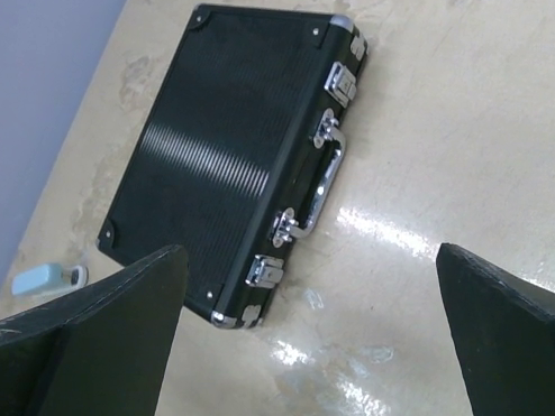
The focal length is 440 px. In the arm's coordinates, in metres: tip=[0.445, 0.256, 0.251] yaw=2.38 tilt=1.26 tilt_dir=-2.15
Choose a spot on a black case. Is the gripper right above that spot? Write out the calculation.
Black case: at (236, 157)
Spot straight below the gripper: (457, 309)
Error right in the image ~ -0.169 m
Error up in the image ~ 0.137 m
Image right, in the arm's axes = (cos(yaw), sin(yaw)) = (cos(2.38), sin(2.38)) = (-0.724, 0.690)
Image up, in the arm's axes = (-sin(yaw), cos(yaw)) = (-0.690, -0.724)
Move = error right * image right + error up * image up = -0.169 * (-0.724, 0.690) + 0.137 * (-0.690, -0.724) = (0.028, -0.216) m
New position = tip + move = (0.445, 0.256) + (0.028, -0.216) = (0.473, 0.040) m
Distance to move = sqrt(0.028**2 + (-0.216)**2) = 0.218 m
Lined up (within 0.02 m)? 0.218 >= 0.02, so no
